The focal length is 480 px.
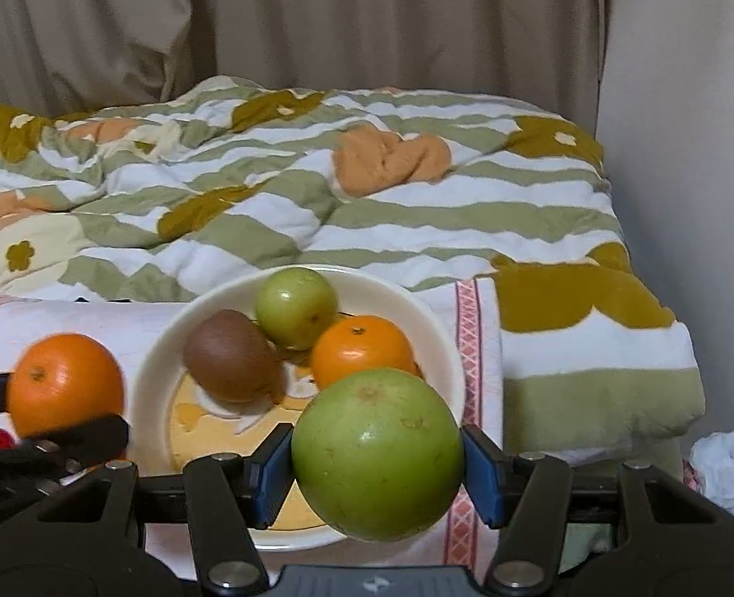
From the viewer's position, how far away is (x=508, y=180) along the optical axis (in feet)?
2.630

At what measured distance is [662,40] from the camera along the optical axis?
71.1 centimetres

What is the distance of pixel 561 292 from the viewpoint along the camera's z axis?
47.5cm

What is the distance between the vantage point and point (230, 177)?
880mm

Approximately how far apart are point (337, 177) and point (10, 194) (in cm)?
76.1

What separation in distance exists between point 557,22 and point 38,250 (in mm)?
1336

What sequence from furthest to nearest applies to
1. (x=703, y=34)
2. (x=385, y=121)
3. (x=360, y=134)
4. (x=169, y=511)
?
(x=385, y=121) → (x=360, y=134) → (x=703, y=34) → (x=169, y=511)

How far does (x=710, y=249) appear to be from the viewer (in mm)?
641

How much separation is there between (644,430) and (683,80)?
0.650m

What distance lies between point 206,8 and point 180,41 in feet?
0.431

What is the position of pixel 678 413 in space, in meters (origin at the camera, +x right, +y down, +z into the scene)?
(0.300, 0.107, 0.389)

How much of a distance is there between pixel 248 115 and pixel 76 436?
1.080 meters

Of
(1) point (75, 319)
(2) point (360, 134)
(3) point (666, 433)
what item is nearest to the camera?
(1) point (75, 319)

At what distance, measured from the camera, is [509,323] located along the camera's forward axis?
473 mm

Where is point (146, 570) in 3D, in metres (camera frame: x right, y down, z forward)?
(-0.030, 0.036, 0.053)

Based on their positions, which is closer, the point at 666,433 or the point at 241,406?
the point at 241,406

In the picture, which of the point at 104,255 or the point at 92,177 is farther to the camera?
the point at 92,177

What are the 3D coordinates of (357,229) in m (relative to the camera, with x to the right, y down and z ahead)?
(-0.015, -0.108, 0.762)

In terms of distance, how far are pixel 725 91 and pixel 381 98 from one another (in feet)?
2.598

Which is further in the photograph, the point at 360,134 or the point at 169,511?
the point at 360,134

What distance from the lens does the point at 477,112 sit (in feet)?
3.426

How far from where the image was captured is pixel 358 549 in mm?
225

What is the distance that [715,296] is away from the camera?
24.76 inches
